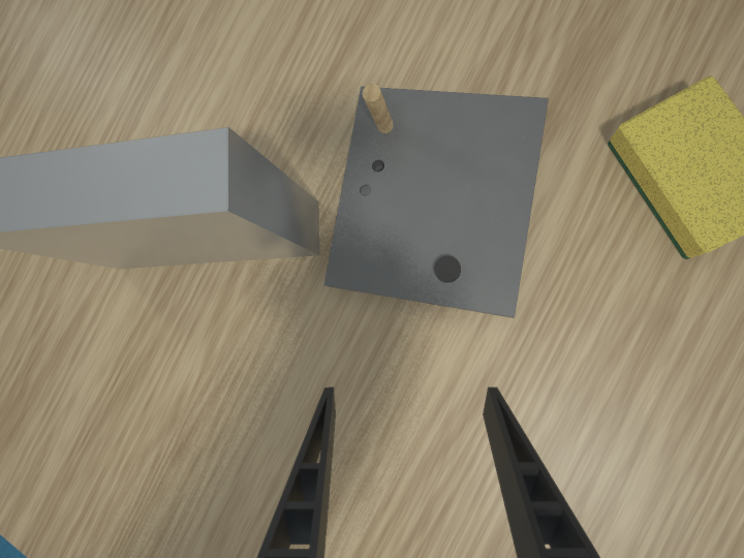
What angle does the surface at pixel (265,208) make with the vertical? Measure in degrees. 0°
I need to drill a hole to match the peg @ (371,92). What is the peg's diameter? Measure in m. 0.013 metres
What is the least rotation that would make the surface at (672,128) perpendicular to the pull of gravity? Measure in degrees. 0°
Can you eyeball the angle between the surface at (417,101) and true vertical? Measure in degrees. 90°
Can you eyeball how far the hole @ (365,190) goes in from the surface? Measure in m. 0.003 metres
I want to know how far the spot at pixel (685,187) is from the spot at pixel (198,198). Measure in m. 0.307 metres
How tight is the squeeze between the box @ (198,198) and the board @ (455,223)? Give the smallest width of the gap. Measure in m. 0.013 metres
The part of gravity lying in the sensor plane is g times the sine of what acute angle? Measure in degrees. 14°
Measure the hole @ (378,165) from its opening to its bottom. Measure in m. 0.012 metres
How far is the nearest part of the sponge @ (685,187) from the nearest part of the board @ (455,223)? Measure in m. 0.048 metres
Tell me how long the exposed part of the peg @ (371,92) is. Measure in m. 0.053 metres
